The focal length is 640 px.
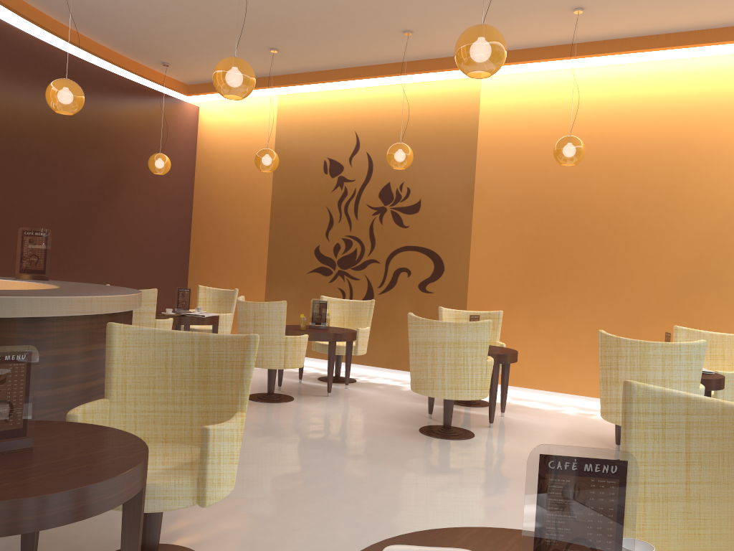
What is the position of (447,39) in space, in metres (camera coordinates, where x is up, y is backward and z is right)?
(2.64, -7.10, 0.90)

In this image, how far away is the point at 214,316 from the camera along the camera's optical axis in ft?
25.8

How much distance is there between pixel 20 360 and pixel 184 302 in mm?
6059

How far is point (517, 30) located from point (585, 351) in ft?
11.8

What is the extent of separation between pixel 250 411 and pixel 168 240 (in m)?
4.64

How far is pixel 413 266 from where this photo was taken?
8266mm

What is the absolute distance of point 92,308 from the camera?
3.45 metres

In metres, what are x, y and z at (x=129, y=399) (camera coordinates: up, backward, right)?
(-0.58, -2.94, -1.10)

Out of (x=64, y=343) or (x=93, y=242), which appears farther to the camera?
(x=93, y=242)

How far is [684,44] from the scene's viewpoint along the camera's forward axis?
6.47 metres

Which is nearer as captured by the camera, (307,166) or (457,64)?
(457,64)

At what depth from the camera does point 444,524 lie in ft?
11.3

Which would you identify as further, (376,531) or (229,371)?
(376,531)

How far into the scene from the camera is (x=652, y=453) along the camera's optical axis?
2081mm

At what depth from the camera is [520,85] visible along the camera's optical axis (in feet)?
25.2

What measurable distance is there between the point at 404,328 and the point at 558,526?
7107mm

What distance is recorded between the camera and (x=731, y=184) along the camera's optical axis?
6.62 meters

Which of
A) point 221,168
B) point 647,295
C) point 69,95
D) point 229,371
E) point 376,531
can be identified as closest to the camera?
point 229,371

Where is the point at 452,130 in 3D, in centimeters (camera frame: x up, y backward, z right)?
(184, -807, 109)

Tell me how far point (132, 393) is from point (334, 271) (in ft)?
19.5

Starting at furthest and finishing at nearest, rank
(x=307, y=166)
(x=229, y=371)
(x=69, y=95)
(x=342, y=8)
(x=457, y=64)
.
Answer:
1. (x=307, y=166)
2. (x=342, y=8)
3. (x=69, y=95)
4. (x=457, y=64)
5. (x=229, y=371)

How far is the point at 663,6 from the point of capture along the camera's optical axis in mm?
5937

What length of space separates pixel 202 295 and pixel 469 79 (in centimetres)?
464
